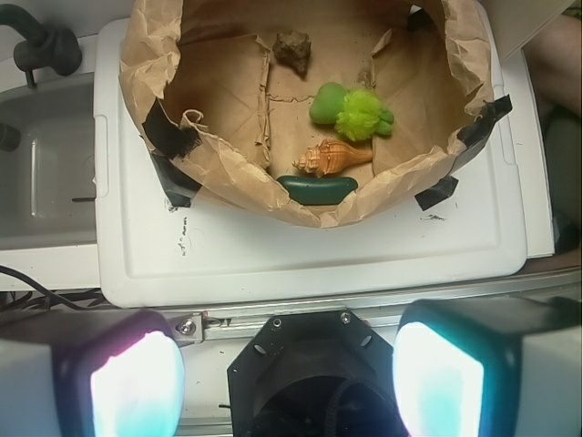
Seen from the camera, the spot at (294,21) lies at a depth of 11 inches.
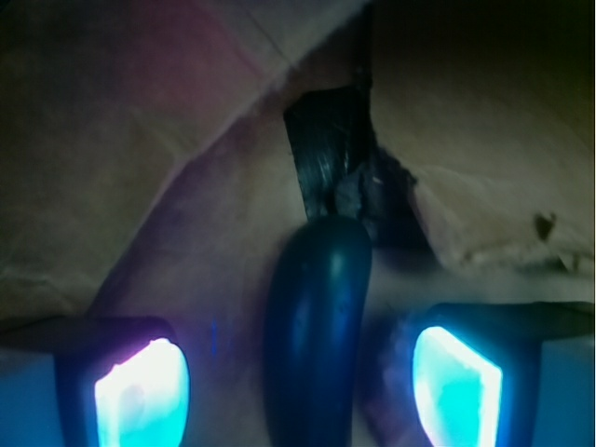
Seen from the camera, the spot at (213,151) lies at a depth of 4 inches.
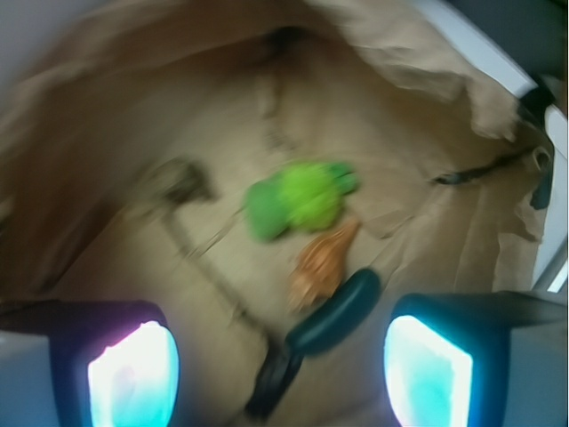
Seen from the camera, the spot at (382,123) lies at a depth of 8 inches.
